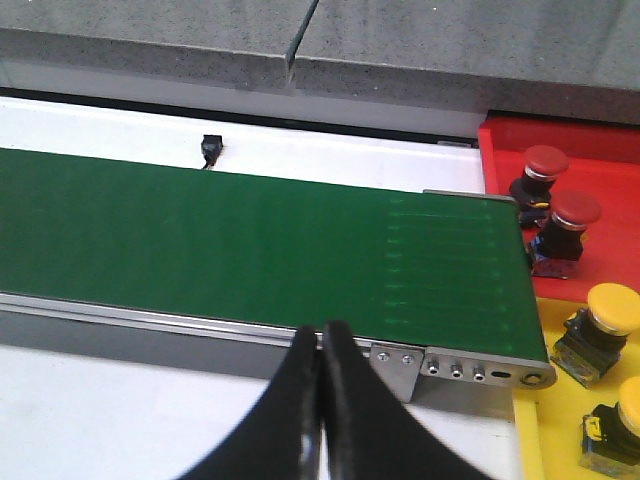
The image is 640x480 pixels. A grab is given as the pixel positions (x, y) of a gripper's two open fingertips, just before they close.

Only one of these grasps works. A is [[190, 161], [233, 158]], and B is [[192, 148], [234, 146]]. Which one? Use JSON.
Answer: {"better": "B", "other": "slips"}

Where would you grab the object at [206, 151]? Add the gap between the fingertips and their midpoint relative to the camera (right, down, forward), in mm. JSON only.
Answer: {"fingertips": [[181, 152], [243, 147]], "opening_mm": 69, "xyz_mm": [-117, -89, 557]}

